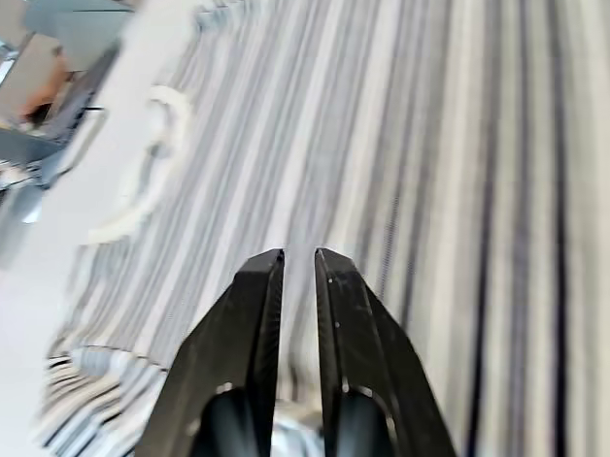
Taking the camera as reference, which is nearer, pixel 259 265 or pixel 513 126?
pixel 259 265

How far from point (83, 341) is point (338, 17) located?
0.31 m

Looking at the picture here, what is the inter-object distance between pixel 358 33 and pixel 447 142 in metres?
0.12

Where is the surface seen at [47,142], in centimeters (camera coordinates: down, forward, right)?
(-15.0, 52.5, -45.0)

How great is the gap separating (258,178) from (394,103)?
0.10 meters

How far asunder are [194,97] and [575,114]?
31.5 centimetres

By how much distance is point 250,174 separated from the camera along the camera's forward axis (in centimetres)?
21.0

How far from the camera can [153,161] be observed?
0.31m

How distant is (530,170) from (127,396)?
23.4 cm

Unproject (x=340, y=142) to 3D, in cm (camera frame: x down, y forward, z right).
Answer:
(-4.9, 17.2, 2.0)

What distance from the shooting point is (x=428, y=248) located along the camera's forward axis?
118mm

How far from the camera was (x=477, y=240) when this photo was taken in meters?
0.11

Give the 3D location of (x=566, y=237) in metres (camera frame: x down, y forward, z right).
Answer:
(0.003, 0.096, 0.087)

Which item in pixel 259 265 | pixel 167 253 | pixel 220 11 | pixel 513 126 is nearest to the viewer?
pixel 259 265

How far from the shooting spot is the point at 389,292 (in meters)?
0.12

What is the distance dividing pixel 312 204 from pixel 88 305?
0.729ft

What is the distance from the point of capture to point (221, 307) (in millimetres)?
65

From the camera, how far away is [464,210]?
0.12 meters

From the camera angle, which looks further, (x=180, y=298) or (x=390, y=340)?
(x=180, y=298)

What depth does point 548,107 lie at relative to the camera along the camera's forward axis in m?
0.12

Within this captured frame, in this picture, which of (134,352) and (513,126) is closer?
(513,126)

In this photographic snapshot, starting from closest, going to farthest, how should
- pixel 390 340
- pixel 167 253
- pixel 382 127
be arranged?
pixel 390 340 → pixel 382 127 → pixel 167 253

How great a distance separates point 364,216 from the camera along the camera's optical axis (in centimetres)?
13.9
